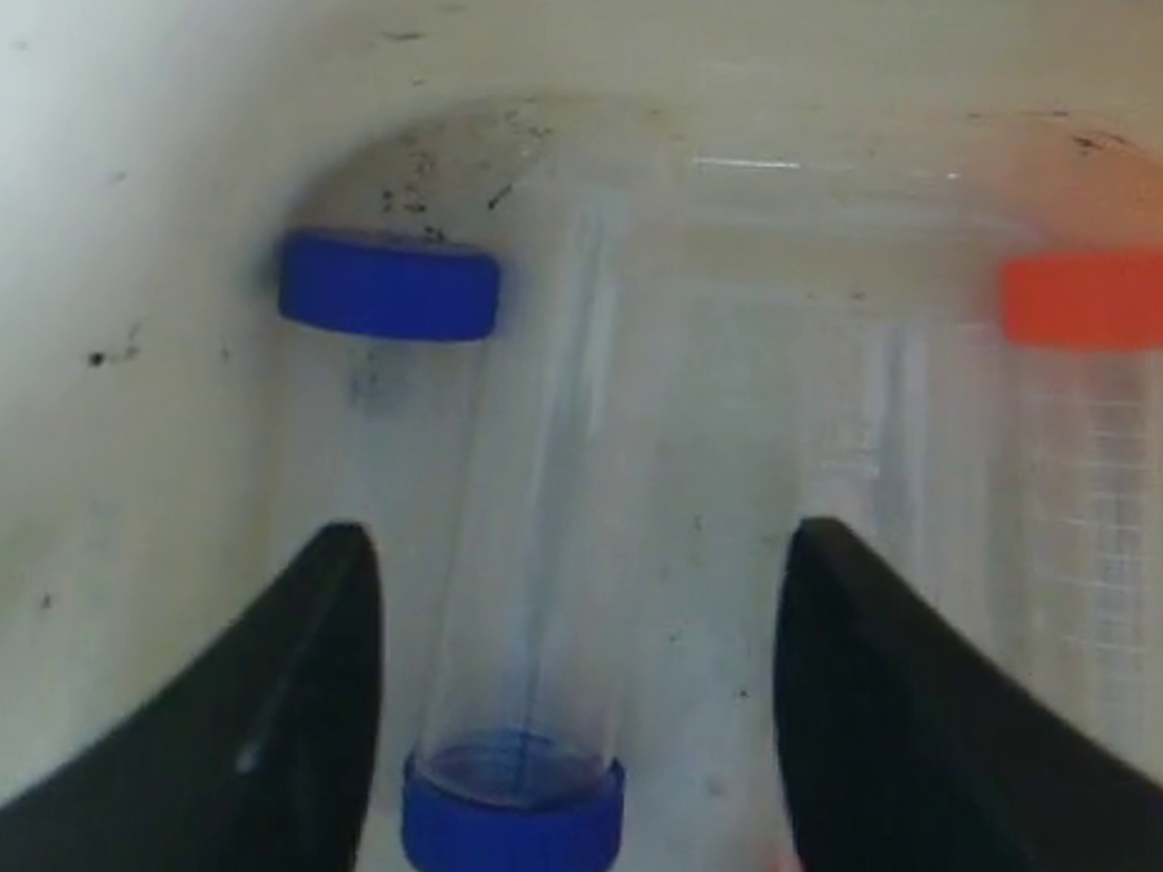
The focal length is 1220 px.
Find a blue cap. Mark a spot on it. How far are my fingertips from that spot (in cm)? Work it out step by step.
Where the fingertips would meet: pixel (582, 608), depth ≈ 12.0 cm
Blue cap: pixel (373, 286), depth ≈ 18.5 cm
Ahead = object depth − fingertip depth = 18.5 − 12.0 = 6.5 cm
Right of the fingertips ≈ -3.2 cm
Down from the fingertips ≈ -3.1 cm
Straight-line distance = √(ahead² + right² + down²) = √(6.5² + (-3.2)² + (-3.1)²) = 7.9 cm
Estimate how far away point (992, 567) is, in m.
0.182
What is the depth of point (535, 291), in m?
0.188
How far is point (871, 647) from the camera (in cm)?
9.1
